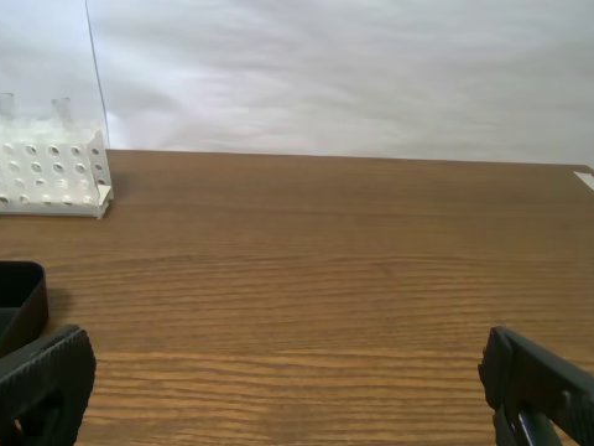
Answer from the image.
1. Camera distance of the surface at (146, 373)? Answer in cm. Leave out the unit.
28.0
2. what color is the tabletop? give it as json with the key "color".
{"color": "brown"}
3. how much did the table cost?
i can't tell the table's price from a photo.
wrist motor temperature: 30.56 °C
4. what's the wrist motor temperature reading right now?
the wrist motor temperature reads 30.56 °C.
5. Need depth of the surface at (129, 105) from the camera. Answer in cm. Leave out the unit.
57.2
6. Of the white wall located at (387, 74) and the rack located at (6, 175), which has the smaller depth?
rack
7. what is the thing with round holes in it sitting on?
on the table
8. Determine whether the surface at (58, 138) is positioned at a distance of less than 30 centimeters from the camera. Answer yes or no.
No.
